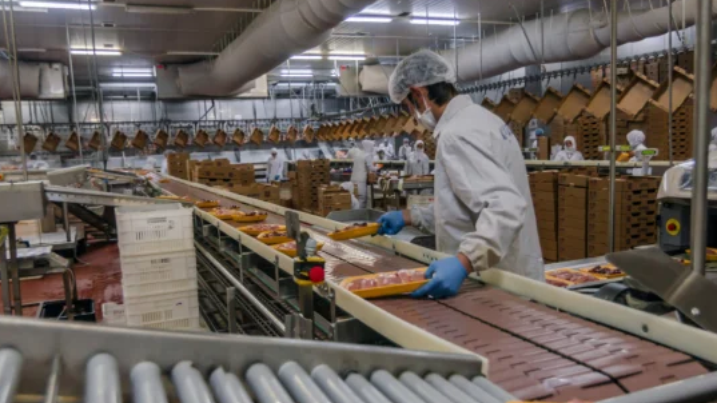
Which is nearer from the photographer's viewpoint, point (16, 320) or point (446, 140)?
point (16, 320)

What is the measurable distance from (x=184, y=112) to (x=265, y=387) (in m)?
18.9

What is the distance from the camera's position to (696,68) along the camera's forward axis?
1131 millimetres

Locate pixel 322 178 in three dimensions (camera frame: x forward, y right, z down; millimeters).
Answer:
(12405, -787, -512)

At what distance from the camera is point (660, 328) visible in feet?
4.04

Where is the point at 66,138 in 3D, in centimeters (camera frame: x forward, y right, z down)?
(1684, -859, -186)

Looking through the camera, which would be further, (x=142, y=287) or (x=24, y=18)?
(x=24, y=18)

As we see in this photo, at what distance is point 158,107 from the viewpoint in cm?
1867

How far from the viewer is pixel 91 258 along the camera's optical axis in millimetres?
9658

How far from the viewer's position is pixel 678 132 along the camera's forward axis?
7227 millimetres

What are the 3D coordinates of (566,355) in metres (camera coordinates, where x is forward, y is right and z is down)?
(1.21, 0.45, 0.34)

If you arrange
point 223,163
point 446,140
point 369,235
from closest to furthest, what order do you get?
1. point 446,140
2. point 369,235
3. point 223,163

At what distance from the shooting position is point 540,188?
254 inches

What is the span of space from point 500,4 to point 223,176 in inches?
230

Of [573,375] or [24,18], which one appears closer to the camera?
[573,375]

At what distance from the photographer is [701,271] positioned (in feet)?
3.80

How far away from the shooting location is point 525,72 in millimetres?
13206

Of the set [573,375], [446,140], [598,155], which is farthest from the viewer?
[598,155]

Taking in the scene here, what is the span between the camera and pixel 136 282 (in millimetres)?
3927

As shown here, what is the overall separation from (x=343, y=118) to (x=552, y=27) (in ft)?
43.4

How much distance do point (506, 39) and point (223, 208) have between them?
6738 millimetres

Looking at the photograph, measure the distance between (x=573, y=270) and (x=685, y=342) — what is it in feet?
4.56

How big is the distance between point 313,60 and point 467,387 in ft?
47.9
